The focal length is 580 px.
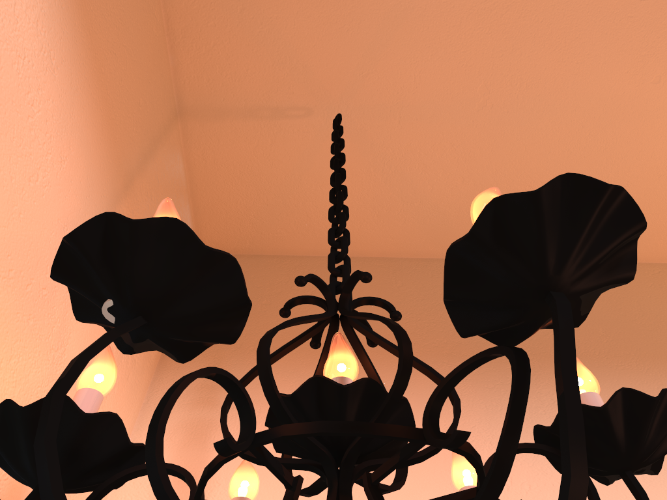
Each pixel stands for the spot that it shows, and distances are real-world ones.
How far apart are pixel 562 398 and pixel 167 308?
0.80 ft

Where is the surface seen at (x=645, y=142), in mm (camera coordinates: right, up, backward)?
(719, 302, -1331)

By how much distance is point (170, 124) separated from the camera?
4.06 feet

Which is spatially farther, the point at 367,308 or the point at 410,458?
the point at 367,308

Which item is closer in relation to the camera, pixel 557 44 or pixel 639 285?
pixel 557 44

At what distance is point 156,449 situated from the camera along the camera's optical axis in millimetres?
343

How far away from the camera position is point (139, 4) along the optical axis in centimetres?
103

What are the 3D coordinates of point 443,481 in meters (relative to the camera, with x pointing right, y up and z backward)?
(0.18, -0.35, -0.97)

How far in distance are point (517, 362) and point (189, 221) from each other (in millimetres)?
1187

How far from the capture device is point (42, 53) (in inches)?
26.8

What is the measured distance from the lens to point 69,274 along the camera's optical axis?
390 mm

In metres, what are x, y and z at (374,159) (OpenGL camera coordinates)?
(0.10, 0.27, -1.36)

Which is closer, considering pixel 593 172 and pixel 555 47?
pixel 555 47

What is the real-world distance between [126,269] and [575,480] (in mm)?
286

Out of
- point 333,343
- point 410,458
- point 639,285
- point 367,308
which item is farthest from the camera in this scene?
point 639,285

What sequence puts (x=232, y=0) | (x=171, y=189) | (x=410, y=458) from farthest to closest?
(x=171, y=189)
(x=232, y=0)
(x=410, y=458)

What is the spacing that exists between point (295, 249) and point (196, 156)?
0.35m

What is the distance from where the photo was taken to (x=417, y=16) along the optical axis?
1.17 meters

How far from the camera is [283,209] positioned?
1.44 meters

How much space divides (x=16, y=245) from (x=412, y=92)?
0.90 meters

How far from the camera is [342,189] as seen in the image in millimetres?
939

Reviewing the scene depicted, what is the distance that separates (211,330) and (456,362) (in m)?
0.89

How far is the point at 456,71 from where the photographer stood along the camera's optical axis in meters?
1.24
